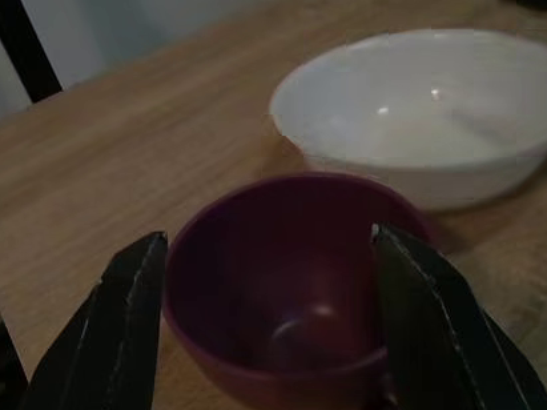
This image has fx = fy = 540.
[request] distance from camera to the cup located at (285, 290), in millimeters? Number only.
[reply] 246
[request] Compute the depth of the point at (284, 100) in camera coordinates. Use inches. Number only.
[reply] 13.2
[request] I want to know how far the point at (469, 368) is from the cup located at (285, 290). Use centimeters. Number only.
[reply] 17.4
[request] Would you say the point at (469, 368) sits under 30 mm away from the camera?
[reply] No
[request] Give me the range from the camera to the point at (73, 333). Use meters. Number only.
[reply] 0.077
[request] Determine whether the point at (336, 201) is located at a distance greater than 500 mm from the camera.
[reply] No
